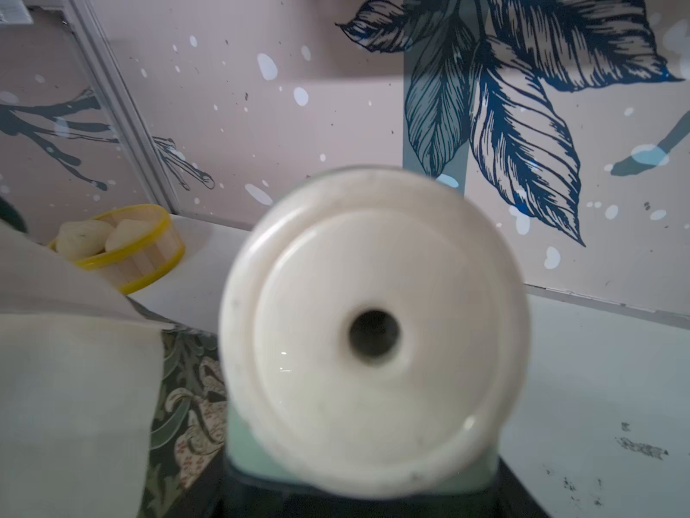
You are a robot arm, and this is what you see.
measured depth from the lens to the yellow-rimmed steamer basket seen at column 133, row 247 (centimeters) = 42.3
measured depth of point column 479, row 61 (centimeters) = 29.9
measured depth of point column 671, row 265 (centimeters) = 30.3
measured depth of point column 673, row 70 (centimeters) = 23.7
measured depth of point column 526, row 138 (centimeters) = 31.3
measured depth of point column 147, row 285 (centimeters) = 44.9
